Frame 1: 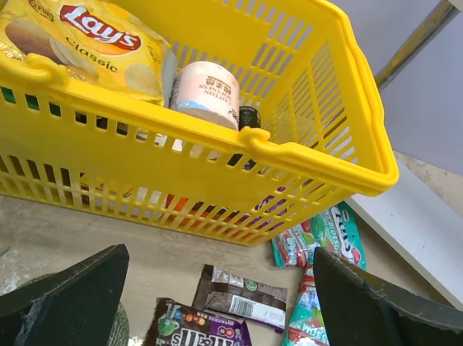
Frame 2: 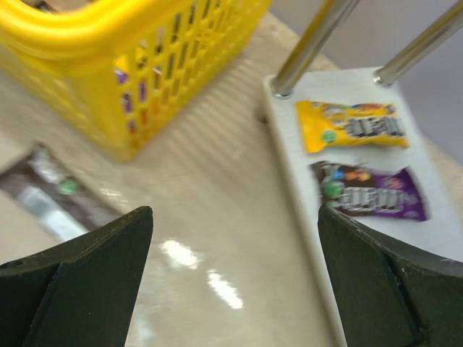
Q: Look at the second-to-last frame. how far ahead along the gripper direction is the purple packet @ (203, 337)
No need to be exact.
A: 48mm
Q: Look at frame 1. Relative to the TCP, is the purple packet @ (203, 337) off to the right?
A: no
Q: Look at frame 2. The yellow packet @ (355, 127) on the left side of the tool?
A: no
